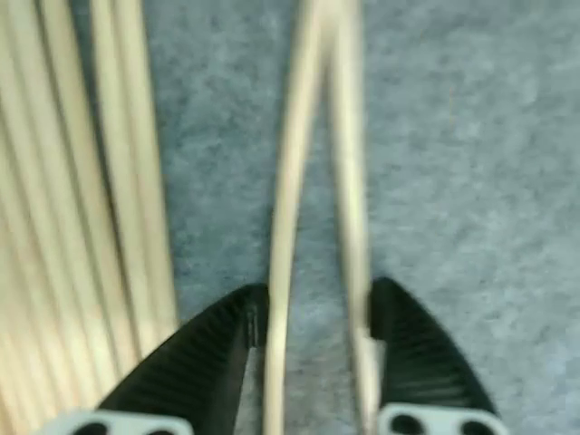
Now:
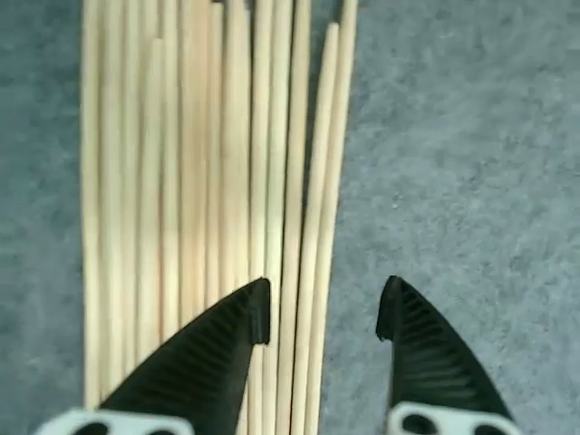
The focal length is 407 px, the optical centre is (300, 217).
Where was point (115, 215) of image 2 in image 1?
out of view
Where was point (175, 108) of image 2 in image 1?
out of view
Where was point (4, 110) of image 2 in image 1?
out of view
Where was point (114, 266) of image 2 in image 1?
out of view
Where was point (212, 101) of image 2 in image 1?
out of view
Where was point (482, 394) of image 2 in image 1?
on the gripper
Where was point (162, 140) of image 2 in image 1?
out of view
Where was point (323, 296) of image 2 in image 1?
hidden
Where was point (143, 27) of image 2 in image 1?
out of view
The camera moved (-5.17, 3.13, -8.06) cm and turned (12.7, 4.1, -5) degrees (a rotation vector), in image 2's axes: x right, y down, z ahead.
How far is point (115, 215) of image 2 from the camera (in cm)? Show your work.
In image 1: out of view, so can't triangulate
Depth by eye ≈ 14.7 cm
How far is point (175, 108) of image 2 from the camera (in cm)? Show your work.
In image 1: out of view, so can't triangulate
Depth by eye ≈ 14.3 cm
